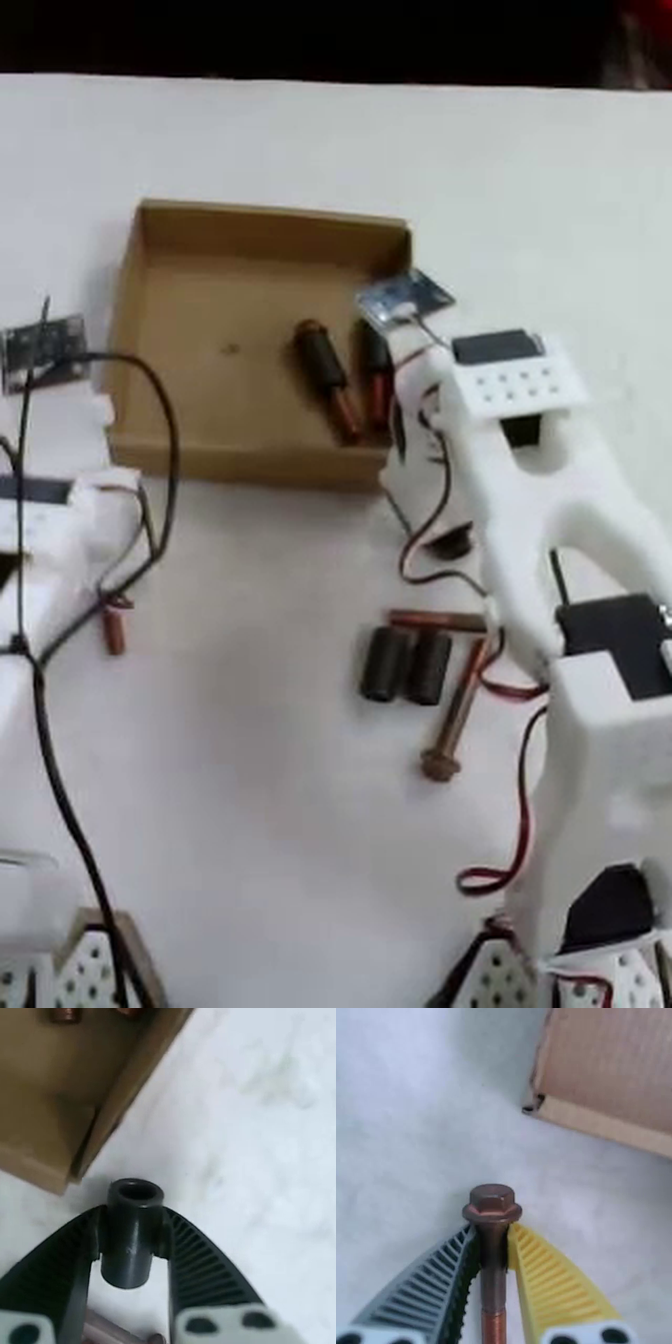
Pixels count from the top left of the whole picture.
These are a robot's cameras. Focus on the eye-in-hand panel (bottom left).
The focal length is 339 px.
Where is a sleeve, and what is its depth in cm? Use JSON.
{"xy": [132, 1246], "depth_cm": 11.4}
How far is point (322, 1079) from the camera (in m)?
0.103
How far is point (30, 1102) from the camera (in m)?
0.094
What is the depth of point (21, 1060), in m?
0.102
